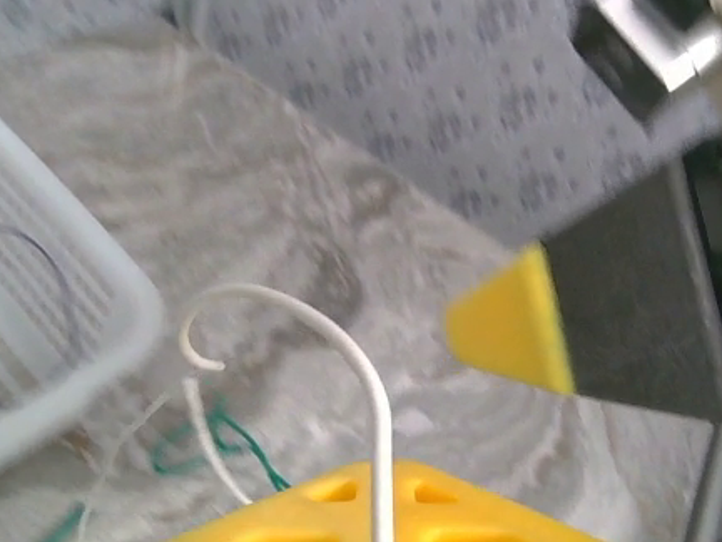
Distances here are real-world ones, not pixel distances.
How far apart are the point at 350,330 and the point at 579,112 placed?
29.8 centimetres

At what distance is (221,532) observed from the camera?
7.1cm

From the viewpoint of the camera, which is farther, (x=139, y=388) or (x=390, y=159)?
(x=390, y=159)

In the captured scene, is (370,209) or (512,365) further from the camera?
(370,209)

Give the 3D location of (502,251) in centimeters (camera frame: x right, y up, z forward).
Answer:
(13.6, 1.9, 63.0)

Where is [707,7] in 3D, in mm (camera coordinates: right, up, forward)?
(92, 70, 168)

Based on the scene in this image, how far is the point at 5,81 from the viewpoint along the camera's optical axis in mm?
589

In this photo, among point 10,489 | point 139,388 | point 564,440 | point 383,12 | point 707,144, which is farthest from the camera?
point 383,12

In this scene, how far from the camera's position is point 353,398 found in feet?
1.53

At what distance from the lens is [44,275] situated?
1.298 ft

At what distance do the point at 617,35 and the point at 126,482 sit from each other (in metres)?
0.35

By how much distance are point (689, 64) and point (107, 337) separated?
314 mm

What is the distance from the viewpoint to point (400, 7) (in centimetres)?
64.5

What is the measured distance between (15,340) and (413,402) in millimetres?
269

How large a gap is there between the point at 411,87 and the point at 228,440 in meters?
0.42

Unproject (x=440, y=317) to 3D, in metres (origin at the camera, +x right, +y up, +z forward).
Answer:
(0.066, -0.038, 0.545)

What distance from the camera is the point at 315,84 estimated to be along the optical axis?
750 millimetres

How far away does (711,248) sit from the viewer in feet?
0.47

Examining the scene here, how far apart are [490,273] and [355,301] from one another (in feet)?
0.48

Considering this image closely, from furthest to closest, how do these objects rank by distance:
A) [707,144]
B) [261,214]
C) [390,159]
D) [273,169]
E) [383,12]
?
[390,159], [383,12], [273,169], [261,214], [707,144]

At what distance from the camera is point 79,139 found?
1.855ft

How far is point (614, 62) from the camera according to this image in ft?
0.65

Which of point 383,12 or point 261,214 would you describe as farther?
point 383,12
